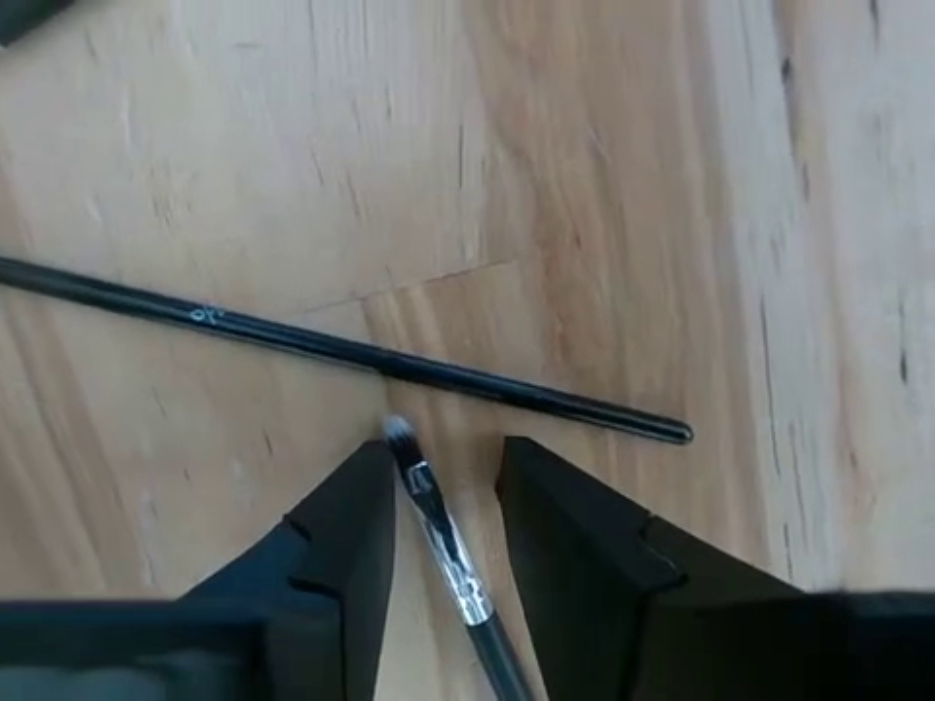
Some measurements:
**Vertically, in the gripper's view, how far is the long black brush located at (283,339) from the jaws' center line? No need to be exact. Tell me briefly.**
Nudge it 21 millimetres up.

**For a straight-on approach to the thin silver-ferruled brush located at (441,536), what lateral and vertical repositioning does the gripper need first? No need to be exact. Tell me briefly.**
Go 3 millimetres left and 13 millimetres down.

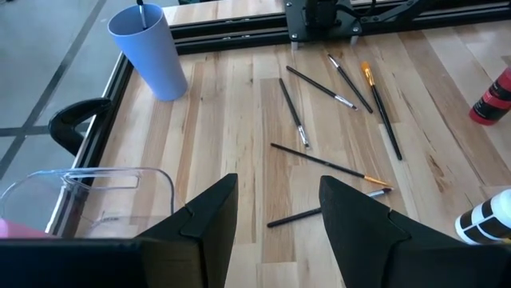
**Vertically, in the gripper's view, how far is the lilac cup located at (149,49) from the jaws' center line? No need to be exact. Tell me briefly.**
Nudge it 60 millimetres up.

